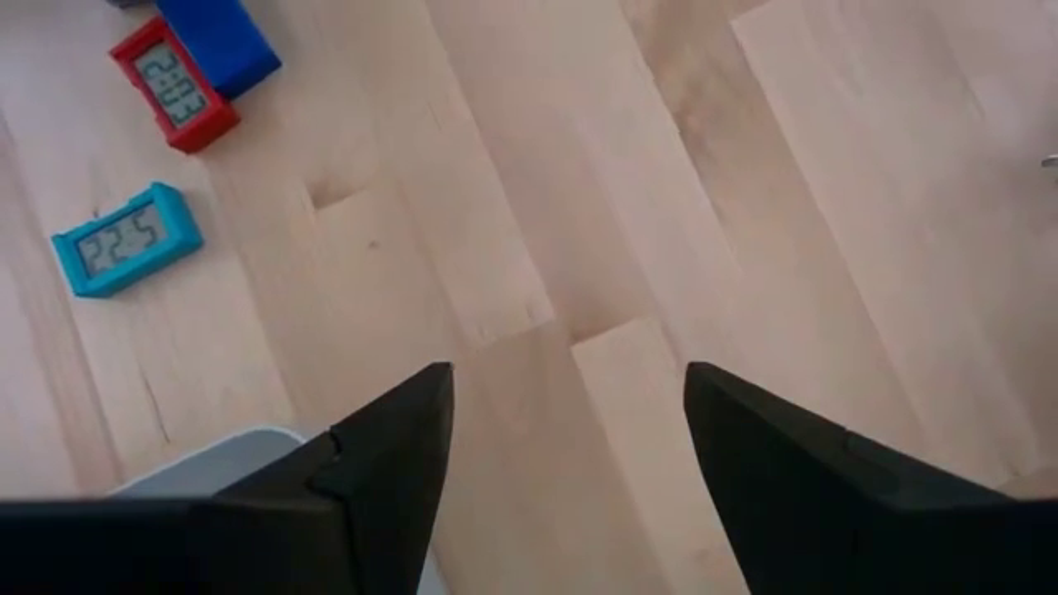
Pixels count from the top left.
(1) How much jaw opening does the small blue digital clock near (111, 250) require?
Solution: approx. 1.4 in
